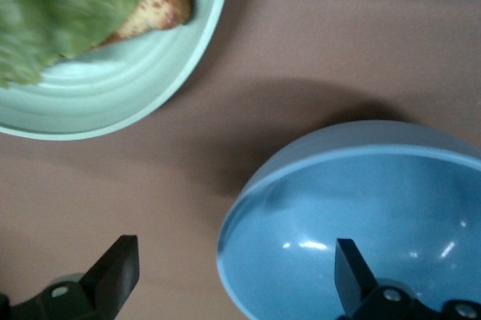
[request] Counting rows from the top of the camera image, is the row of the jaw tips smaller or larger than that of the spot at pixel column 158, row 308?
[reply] smaller
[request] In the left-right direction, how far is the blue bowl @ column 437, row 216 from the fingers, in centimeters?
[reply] right: 10.4
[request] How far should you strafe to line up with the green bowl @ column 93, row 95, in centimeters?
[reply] left: 7.2
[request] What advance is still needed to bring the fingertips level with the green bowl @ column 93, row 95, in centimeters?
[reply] 0.9
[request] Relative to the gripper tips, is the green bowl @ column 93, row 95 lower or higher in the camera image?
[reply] higher
